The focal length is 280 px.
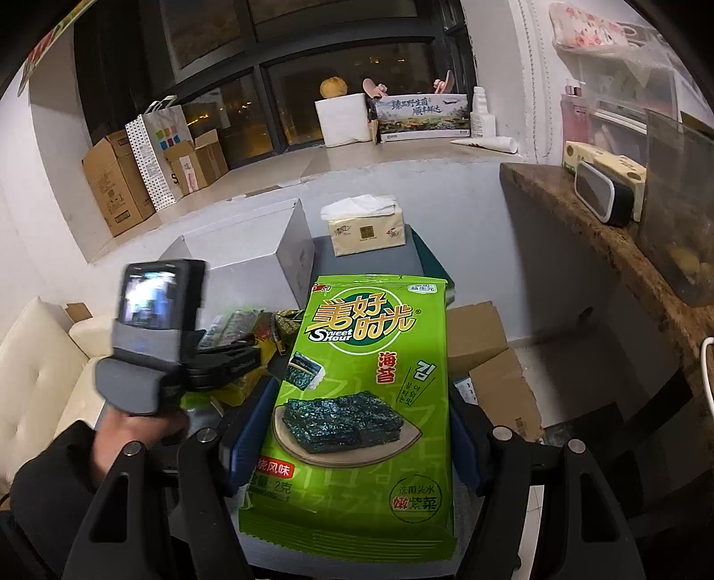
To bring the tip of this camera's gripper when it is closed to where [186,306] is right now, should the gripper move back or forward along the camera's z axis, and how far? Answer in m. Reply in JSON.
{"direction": "forward", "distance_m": 0.037}

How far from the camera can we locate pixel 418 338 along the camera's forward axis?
0.119 metres

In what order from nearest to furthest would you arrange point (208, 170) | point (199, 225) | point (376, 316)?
point (376, 316) → point (199, 225) → point (208, 170)

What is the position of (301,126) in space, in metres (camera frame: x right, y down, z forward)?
(-0.205, -0.741, 0.926)

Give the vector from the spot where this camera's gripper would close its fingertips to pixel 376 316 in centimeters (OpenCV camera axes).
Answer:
(1.1, -3.3, 0.2)

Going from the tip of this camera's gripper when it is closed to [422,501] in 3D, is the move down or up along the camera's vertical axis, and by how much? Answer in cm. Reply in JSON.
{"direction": "down", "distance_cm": 2.5}

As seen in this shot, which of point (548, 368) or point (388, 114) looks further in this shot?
point (548, 368)

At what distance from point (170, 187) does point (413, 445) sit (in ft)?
3.632

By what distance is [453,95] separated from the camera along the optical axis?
62.4 cm

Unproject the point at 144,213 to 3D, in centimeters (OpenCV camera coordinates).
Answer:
(-78.3, -36.2, 77.4)

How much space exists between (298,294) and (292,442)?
12.17 inches

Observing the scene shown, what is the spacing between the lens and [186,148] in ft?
2.388

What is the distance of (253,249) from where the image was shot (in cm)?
53.4

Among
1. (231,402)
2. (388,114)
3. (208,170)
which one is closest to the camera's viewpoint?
(231,402)

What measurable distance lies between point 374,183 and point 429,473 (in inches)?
23.31

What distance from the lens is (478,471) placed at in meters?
0.062

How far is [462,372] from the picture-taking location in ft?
2.511

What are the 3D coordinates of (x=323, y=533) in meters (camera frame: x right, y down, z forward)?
(-0.009, 0.073, 0.067)

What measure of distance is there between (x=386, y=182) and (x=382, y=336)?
1.751 ft

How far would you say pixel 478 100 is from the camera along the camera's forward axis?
55.0 centimetres

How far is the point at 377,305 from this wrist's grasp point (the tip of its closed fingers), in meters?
0.040

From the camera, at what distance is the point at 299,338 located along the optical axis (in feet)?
0.412

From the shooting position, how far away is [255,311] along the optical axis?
0.369 m

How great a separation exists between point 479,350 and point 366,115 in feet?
2.703

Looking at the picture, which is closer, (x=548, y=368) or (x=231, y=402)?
(x=231, y=402)

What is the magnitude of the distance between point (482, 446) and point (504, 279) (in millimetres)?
800

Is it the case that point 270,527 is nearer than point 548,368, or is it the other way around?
point 270,527
